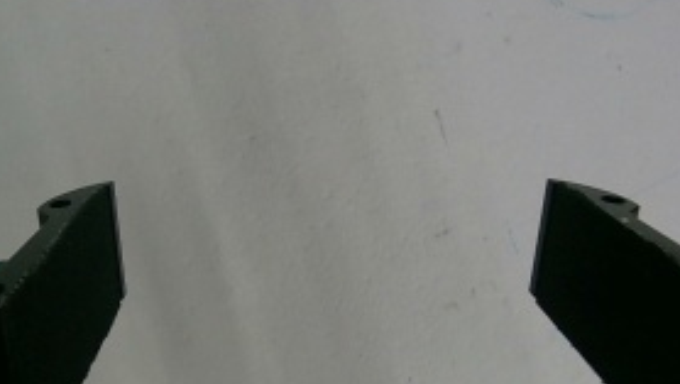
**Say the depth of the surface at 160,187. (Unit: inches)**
Around 7 inches

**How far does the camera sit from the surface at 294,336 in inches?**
Around 7 inches

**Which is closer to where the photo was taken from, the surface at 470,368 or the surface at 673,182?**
The surface at 470,368

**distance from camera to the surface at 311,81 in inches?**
Around 7 inches

